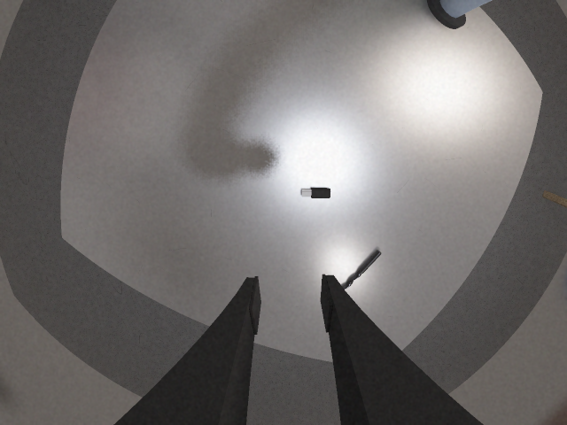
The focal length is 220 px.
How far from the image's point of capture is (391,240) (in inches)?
15.17

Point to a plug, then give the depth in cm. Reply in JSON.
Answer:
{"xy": [316, 192], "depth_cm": 34.5}

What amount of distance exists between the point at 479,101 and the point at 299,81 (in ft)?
1.224

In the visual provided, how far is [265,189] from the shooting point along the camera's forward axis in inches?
14.05

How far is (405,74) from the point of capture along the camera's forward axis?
28.6cm

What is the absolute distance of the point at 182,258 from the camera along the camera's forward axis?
40.4cm

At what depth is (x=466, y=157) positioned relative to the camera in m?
0.327

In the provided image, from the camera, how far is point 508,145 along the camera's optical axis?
1.016ft

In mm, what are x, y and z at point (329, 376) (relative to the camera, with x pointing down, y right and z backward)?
(1695, 471, -1836)

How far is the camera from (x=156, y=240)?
1.284ft

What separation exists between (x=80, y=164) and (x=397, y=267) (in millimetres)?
716

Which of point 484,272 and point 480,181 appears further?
point 484,272

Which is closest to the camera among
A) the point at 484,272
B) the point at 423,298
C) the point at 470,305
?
the point at 423,298

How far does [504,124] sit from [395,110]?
313 mm

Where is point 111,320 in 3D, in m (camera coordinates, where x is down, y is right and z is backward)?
(1.152, -1.829, -1.672)

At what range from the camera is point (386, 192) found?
35.5 centimetres

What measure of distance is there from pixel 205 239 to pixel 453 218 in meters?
0.496

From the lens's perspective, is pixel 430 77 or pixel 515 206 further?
pixel 515 206
